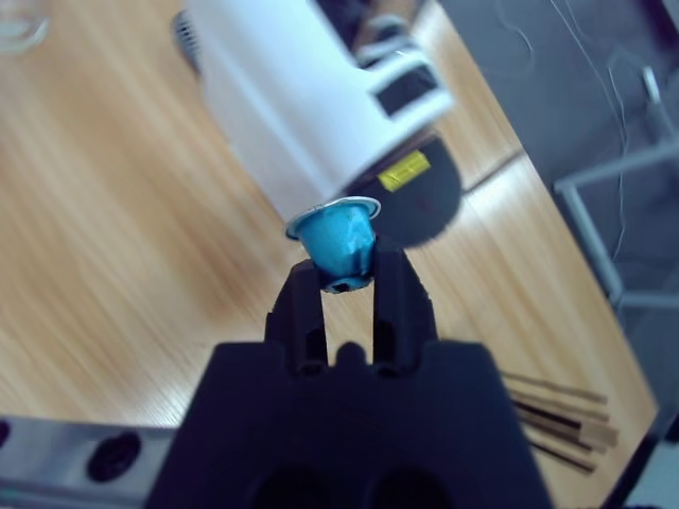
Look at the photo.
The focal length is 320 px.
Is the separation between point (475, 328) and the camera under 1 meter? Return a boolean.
True

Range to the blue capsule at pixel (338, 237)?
0.114 meters or so.

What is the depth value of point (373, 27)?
It's about 0.185 meters away.

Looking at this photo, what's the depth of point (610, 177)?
Roughly 1.840 meters.

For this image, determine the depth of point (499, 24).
Point (499, 24) sits about 1.613 meters away.

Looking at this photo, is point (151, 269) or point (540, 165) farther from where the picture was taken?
That would be point (540, 165).

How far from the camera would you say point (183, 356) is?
The depth is 0.325 meters.

